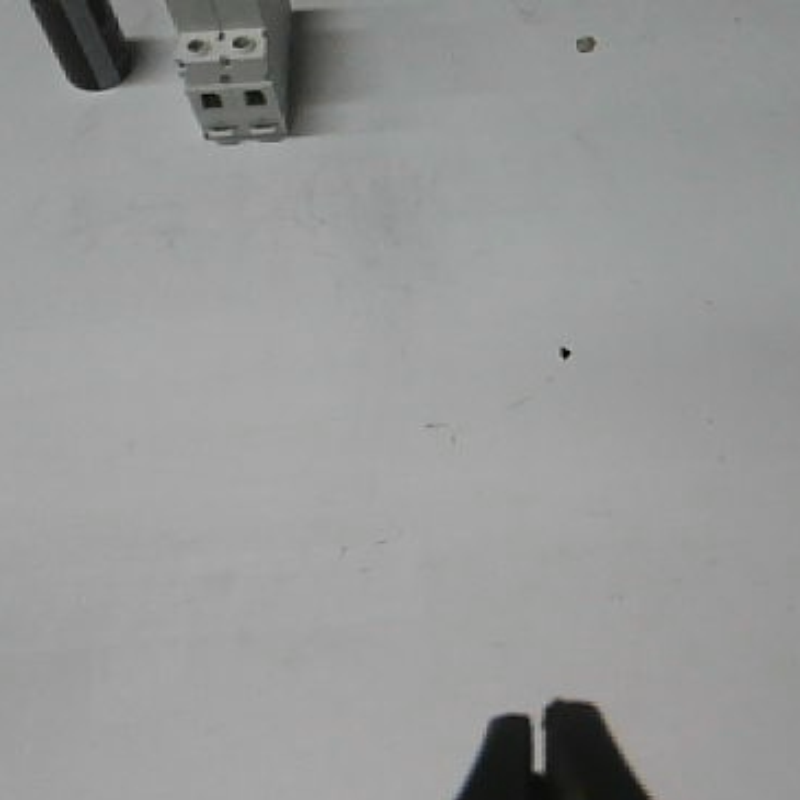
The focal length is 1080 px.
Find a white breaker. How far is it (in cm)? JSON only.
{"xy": [231, 42], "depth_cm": 42.8}
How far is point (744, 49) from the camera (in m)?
0.486
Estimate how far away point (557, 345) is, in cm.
41.1
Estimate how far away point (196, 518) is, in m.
0.378
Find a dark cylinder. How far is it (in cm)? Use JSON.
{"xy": [90, 44], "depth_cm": 45.8}
